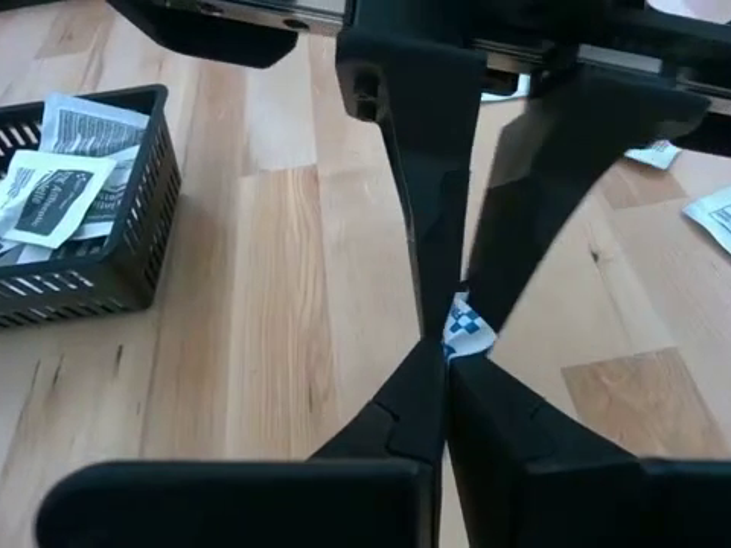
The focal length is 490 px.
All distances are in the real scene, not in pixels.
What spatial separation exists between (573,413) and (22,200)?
0.258 metres

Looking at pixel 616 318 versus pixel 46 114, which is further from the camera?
pixel 46 114

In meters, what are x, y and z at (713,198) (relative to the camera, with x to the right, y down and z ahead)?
(0.165, -0.036, 0.221)

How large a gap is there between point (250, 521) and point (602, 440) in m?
0.046

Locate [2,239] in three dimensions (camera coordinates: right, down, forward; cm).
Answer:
(-16.3, -1.5, 23.1)

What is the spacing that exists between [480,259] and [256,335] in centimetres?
12.4

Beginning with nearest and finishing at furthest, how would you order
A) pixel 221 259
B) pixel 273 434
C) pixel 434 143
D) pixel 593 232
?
pixel 434 143, pixel 273 434, pixel 593 232, pixel 221 259

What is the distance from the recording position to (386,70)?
0.107 meters

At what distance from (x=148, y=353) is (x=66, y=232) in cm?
6.6

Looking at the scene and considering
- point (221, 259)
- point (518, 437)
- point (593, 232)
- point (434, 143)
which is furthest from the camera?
point (221, 259)

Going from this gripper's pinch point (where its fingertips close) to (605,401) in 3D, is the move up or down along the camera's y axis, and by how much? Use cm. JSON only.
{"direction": "down", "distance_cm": 2.7}

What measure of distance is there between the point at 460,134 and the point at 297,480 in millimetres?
93

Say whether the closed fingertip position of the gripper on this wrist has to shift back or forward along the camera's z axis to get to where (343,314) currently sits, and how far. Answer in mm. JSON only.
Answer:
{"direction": "forward", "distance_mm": 109}

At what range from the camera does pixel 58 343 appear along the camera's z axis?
0.232 m

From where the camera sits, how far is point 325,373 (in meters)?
0.201

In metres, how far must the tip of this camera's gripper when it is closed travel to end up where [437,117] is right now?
0.055

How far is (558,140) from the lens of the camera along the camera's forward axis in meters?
0.109

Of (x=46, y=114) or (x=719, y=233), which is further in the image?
(x=46, y=114)

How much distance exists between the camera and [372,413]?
0.070 m

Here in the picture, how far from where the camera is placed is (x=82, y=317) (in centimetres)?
23.9

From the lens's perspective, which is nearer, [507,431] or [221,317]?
[507,431]

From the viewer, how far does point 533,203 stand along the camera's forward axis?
0.114 meters

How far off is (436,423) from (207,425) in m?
0.152

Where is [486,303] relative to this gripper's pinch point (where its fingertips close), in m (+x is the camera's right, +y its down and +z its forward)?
(0.013, -0.013, 0.016)

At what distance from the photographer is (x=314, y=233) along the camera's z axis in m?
0.249

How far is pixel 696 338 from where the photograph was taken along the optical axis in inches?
7.21

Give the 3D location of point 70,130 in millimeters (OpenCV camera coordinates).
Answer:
(-145, -71, 252)
